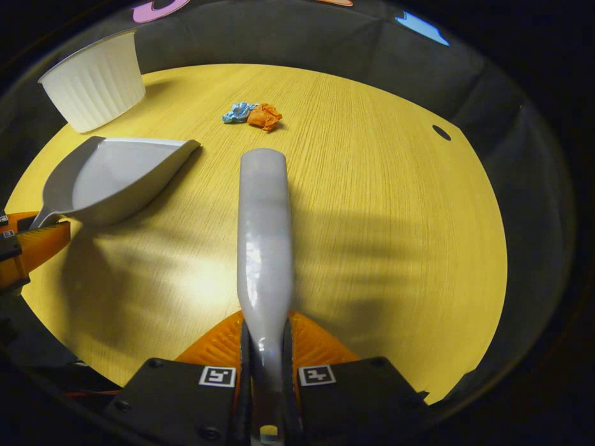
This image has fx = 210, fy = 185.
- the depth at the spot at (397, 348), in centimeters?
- 14.2 cm.
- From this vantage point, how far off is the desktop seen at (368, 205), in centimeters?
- 19.1 cm.
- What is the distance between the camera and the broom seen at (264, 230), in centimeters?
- 11.6 cm.
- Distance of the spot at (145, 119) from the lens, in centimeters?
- 20.8 cm.
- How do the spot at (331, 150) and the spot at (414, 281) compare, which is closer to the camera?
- The spot at (414, 281).
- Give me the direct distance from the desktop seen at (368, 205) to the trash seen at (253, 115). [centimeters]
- 15.8 cm.
